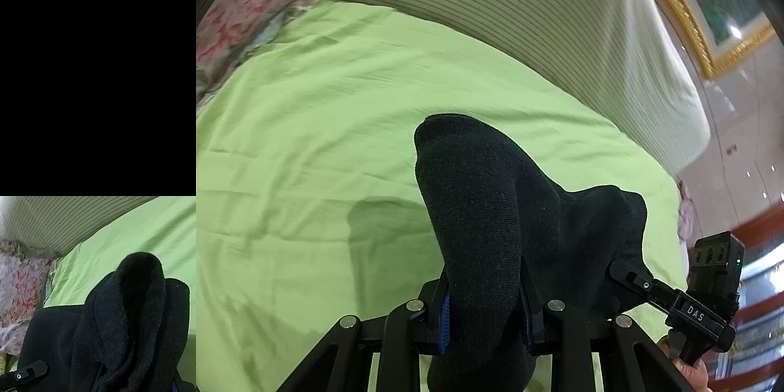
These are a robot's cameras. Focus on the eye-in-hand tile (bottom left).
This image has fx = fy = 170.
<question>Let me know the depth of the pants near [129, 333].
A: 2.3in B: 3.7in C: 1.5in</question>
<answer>B</answer>
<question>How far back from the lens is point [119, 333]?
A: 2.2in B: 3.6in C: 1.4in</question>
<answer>B</answer>
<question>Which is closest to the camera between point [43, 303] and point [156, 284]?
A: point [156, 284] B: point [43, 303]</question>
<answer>A</answer>
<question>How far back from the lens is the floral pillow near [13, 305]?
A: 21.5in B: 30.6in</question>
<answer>A</answer>
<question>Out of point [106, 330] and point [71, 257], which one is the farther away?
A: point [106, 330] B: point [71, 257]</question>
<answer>B</answer>
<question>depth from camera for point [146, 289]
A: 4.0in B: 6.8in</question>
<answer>A</answer>
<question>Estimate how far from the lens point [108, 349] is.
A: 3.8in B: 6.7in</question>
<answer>A</answer>
